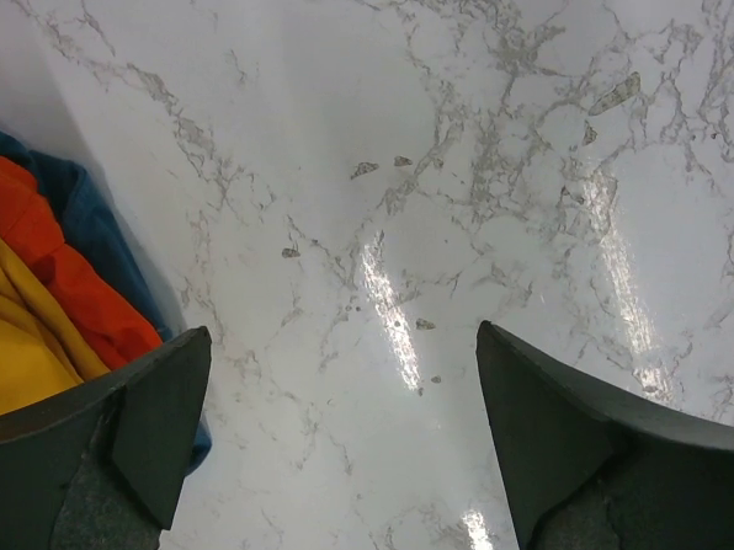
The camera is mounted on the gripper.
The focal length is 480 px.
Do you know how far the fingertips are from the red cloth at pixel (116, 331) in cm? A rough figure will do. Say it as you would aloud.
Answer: sixteen centimetres
